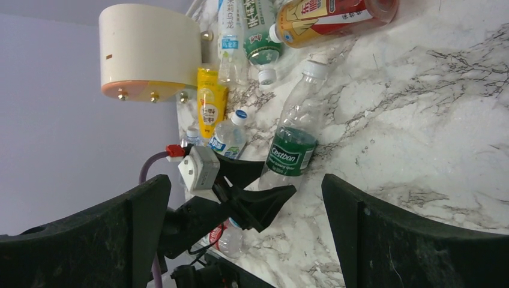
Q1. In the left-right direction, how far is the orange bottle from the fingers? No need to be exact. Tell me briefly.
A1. About 8 cm to the right.

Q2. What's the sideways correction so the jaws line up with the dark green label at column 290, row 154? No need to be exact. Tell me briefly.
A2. Estimate: 6 cm to the right.

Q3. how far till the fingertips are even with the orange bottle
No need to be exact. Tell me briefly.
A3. Looks like 24 cm.

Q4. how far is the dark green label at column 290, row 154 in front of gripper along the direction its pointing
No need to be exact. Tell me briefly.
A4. It's 15 cm.

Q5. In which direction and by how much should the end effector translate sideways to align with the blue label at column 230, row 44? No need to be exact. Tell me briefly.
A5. Around 4 cm to the left.

